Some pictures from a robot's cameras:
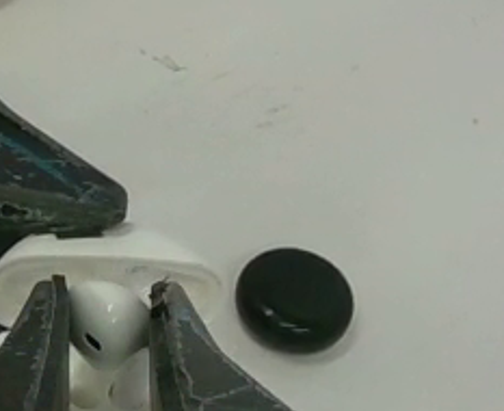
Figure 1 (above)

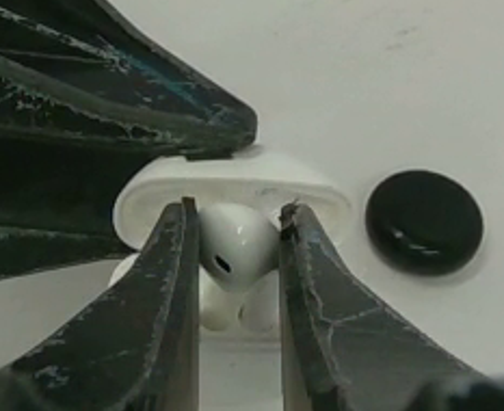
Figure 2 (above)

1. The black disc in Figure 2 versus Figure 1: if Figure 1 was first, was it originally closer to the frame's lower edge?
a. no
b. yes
b
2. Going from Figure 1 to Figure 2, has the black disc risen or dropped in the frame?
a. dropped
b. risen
b
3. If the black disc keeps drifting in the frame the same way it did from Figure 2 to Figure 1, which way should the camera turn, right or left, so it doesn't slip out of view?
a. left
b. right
a
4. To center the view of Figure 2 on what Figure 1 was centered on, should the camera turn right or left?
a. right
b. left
a
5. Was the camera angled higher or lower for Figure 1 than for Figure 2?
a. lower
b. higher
b
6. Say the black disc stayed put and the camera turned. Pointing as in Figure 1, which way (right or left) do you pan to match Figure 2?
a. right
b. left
b
